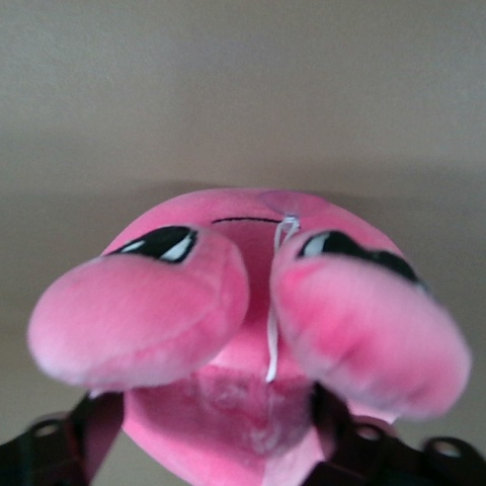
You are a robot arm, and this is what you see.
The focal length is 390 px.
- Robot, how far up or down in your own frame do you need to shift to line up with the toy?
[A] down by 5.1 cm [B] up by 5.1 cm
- B
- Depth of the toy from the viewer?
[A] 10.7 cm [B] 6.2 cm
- A
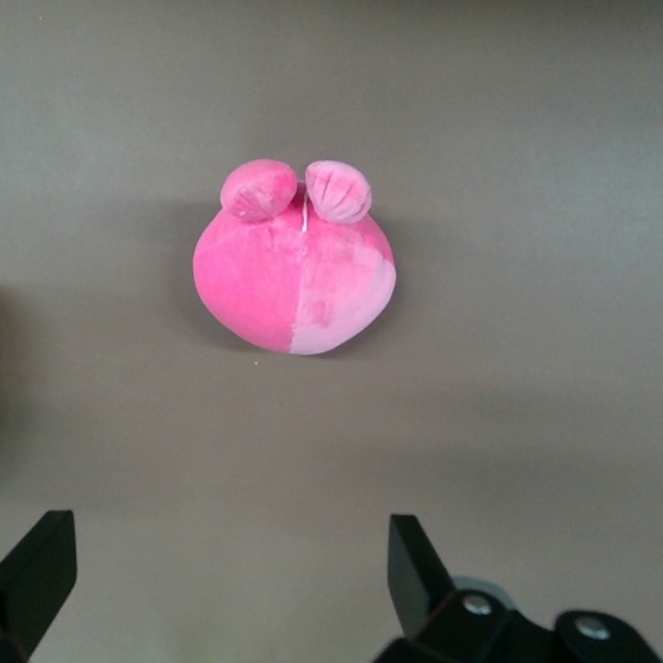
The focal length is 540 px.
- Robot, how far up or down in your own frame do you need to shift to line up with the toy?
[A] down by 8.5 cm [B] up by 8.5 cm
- B
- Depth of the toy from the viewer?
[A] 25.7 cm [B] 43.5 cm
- B
